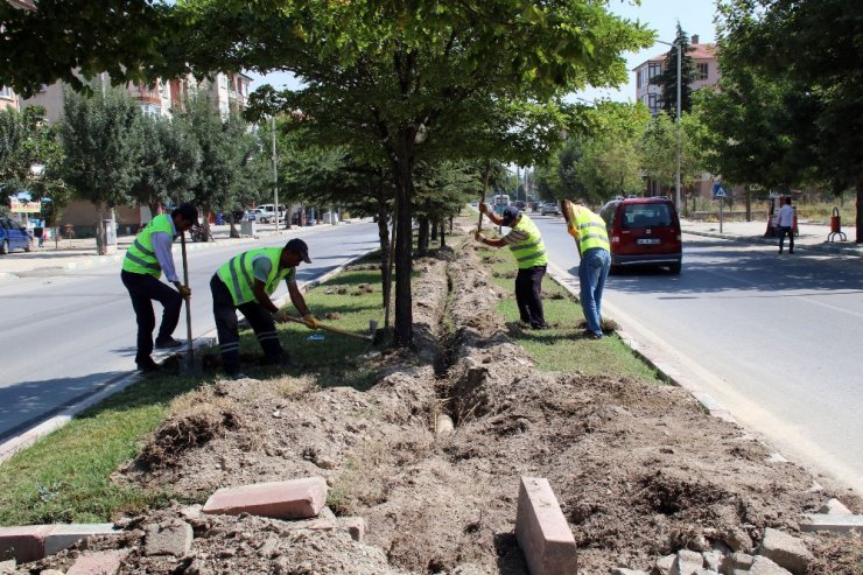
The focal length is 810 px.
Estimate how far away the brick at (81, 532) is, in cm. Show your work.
Endpoints: (44, 554), (120, 530)
Actual span ≈ 41.8 cm
Span in pixels = √((120 - 44)² + (554 - 530)²) = 80 px
Distance from the camera = focal length × actual span / span in pixels = 810 × 41.8 / 80 = 423.2 cm
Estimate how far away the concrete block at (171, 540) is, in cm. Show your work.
Endpoints: (145, 538), (193, 538)
Actual span ≈ 22.9 cm
Span in pixels = 193 - 145 = 48 px
Distance from the camera = focal length × actual span / span in pixels = 810 × 22.9 / 48 = 386.4 cm
